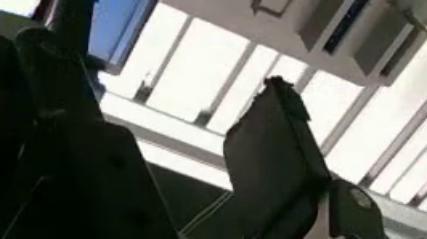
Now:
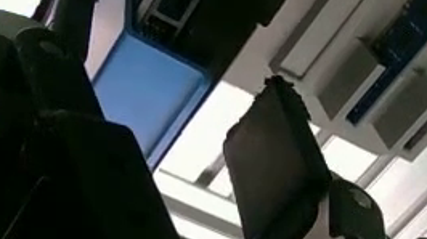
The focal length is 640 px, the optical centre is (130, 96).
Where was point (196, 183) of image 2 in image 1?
[192, 122]
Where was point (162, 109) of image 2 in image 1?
[118, 16]
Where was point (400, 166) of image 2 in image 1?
[385, 95]
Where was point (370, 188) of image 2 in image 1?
[358, 119]
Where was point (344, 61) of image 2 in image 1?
out of view
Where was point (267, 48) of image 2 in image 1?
out of view
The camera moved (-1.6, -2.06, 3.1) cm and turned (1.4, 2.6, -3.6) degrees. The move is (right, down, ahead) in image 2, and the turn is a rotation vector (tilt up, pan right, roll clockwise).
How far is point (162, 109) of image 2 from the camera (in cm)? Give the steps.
Same point in image 1: (118, 16)
Lens distortion: small
With the camera's turn undone = (118, 16) rotated by (-1.4, -2.6, 3.6) degrees = (94, 30)
Parallax in y = 30 − 109 = -79 px
Pixels from centre = 30 − 96 = -66 px
Depth = (focal length × move down − pixels from centre × move ahead) ÷ parallax = (640 × (-2.06) − (-66) × 3.1) ÷ (-79) = (-1318.4 − (-204.6)) ÷ (-79) = -1113.8 ÷ (-79) = 14.1 cm
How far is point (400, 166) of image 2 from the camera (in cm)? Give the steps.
Same point in image 1: (385, 95)
Lens distortion: small
With the camera's turn undone = (385, 95) rotated by (-1.4, -2.6, 3.6) degrees = (351, 125)
Parallax in x = 351 − 400 = -49 px
Pixels from centre = 351 − 130 = 221 px
Depth = (focal length × move right − pixels from centre × move ahead) ÷ parallax = (640 × (-1.6) − 221 × 3.1) ÷ (-49) = (-1024 − 685.1) ÷ (-49) = -1709.1 ÷ (-49) = 34.9 cm
